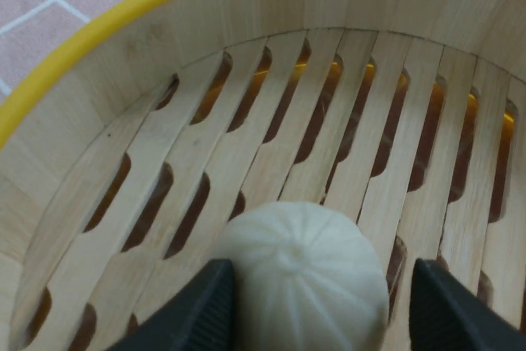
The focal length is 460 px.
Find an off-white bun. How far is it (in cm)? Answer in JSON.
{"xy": [302, 258], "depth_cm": 11.1}
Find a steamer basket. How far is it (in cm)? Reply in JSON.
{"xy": [34, 98], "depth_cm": 12.8}
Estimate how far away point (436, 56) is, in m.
0.181
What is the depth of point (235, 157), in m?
0.160
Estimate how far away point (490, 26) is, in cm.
17.6
